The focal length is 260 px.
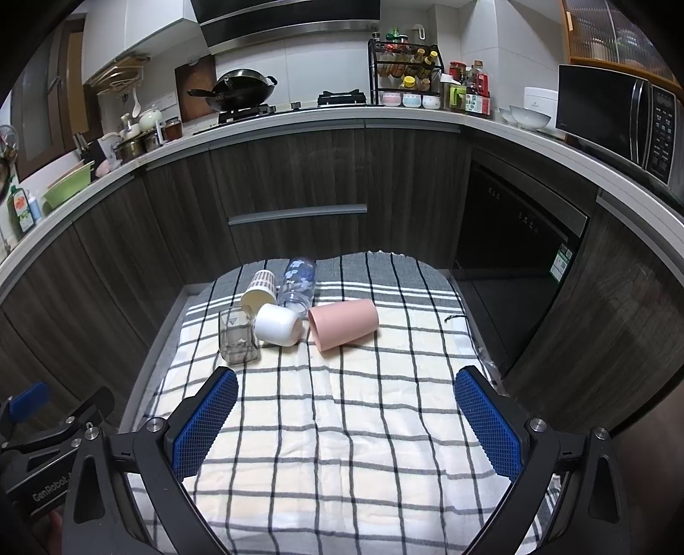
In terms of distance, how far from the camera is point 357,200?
1.004m

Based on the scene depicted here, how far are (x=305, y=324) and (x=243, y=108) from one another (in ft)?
3.577

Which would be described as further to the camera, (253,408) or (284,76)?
(284,76)

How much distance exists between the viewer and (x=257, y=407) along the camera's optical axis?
14.32 inches

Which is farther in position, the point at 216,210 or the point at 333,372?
the point at 216,210

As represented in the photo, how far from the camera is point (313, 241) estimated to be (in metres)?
1.126

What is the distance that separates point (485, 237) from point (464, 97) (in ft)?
1.961

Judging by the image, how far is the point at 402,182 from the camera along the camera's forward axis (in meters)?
0.951

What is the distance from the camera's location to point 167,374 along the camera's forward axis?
0.403 metres

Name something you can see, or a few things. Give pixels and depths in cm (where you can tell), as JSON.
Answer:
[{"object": "salmon-pink plastic cup", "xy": [344, 323], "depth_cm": 41.7}, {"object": "clear square glass tumbler", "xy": [237, 337]}, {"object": "white plastic cup", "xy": [277, 325], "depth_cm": 42.2}, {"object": "clear printed bottle", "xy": [298, 284]}, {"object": "striped paper cup", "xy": [259, 293], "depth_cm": 47.2}, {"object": "black wok", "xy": [240, 88], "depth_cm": 78.2}]

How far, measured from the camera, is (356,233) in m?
1.106

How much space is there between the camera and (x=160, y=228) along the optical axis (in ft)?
3.355

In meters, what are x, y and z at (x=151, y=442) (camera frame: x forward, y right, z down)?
(0.054, -0.060, 0.046)

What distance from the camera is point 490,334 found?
0.845 metres

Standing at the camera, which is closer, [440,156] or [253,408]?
[253,408]

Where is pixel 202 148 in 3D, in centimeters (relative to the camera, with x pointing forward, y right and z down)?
(80.4, -55.9, -56.7)

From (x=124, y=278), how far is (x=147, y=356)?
369 millimetres

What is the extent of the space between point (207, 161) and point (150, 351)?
86.7 cm
